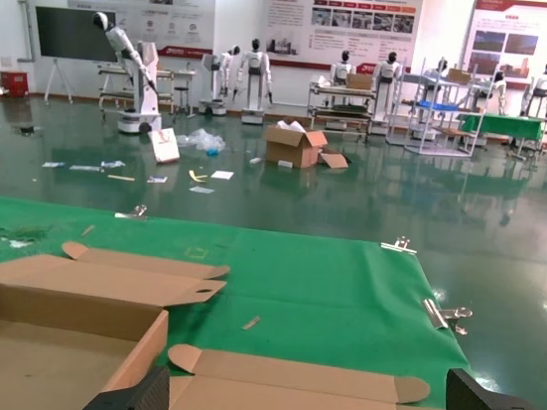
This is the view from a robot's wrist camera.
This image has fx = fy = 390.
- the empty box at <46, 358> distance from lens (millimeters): 446
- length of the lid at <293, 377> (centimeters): 30
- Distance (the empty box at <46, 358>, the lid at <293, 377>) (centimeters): 29
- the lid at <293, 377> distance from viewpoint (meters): 0.46
